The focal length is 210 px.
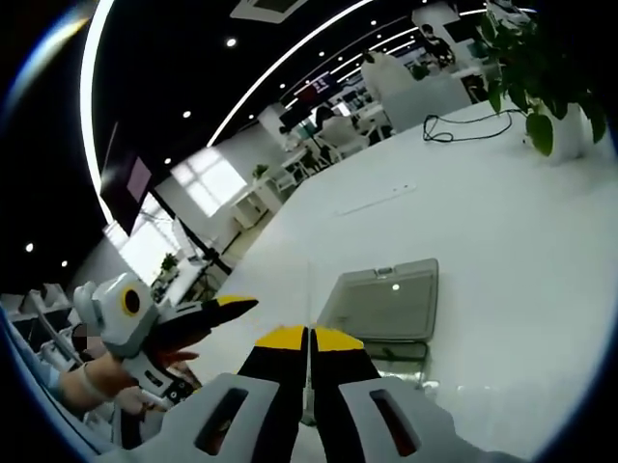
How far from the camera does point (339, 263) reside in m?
0.42

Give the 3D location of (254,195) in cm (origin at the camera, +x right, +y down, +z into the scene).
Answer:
(-128.6, -96.4, 461.8)

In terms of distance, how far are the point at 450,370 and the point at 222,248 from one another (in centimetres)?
505.1

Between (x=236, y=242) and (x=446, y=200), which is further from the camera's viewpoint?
(x=236, y=242)

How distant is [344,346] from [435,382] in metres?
0.17

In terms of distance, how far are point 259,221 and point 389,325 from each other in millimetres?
4709

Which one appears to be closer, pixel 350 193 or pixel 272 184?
pixel 350 193

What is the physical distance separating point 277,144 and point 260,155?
65.1cm

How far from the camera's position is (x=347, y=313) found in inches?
10.67

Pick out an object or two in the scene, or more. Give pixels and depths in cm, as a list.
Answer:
- divider (384, 307): 24.0 cm

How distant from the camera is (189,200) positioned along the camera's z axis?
4303 millimetres

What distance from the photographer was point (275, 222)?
974 millimetres

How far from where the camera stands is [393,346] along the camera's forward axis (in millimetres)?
184

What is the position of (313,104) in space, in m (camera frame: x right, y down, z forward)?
(0.053, -1.752, 2.316)

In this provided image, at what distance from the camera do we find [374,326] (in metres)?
0.23

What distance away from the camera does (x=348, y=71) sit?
4.36 metres

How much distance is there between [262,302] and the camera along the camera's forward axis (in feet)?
1.62

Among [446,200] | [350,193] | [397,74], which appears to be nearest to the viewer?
[446,200]
